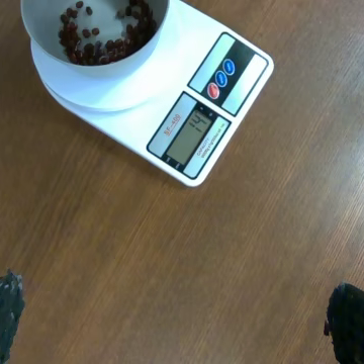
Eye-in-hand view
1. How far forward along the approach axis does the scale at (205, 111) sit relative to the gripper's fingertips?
24.2 centimetres forward.
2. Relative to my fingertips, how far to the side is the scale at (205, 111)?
Roughly 2.5 centimetres to the right for the scale at (205, 111).
